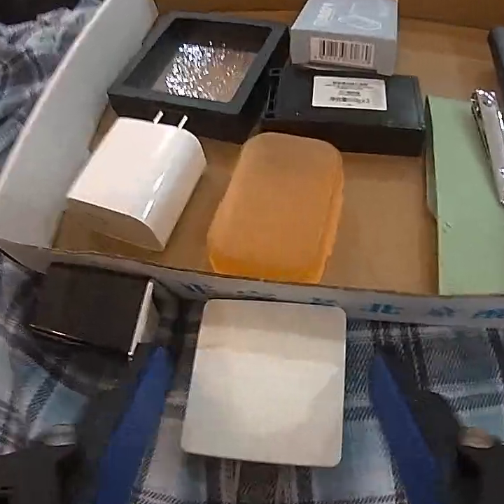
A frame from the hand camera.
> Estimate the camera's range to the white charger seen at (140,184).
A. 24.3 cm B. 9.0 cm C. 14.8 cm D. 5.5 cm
C
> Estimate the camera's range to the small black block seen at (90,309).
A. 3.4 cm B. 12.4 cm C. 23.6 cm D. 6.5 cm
B
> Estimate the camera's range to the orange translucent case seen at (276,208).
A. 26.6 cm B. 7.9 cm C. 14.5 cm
C
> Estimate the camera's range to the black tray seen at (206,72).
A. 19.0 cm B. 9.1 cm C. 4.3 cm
A
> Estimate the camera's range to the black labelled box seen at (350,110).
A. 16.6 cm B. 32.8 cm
A
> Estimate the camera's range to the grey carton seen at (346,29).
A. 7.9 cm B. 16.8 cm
B
